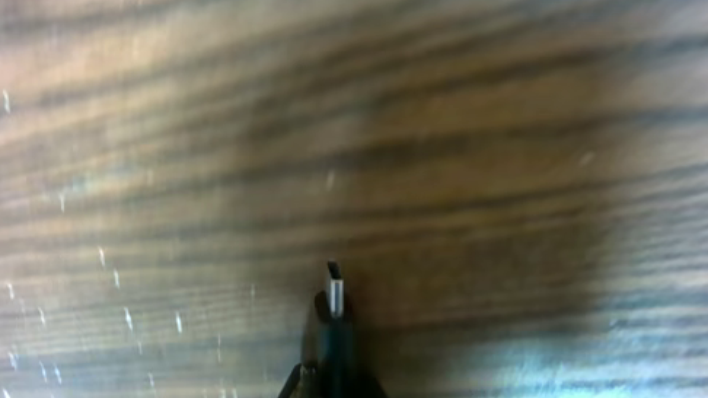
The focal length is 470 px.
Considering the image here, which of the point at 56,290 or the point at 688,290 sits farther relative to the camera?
the point at 56,290

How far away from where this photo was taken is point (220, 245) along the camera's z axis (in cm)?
9.5

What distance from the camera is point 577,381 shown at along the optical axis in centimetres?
8.7

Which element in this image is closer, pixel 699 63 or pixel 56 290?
pixel 699 63

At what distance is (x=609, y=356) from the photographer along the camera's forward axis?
85 millimetres

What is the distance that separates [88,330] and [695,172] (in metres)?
0.13

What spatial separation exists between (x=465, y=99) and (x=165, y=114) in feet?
0.18

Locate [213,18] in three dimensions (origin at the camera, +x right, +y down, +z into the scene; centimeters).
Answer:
(-2.4, -3.1, 8.2)

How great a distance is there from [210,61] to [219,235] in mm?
33

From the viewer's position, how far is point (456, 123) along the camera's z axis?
0.256 feet

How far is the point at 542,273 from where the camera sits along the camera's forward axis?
3.25 inches

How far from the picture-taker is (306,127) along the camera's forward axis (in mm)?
84

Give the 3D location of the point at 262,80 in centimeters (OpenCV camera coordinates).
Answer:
(-1.6, -2.0, 8.3)

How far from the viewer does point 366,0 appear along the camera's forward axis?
76 millimetres

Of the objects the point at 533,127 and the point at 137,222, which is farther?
the point at 137,222

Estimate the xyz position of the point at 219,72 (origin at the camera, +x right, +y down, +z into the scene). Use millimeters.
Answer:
(-24, -22, 84)

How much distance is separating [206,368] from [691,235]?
9.9 cm

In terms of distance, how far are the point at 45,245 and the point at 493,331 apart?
9.8cm

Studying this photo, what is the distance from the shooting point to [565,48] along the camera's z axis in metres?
0.07

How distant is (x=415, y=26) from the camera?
75mm

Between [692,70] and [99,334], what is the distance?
0.13 m
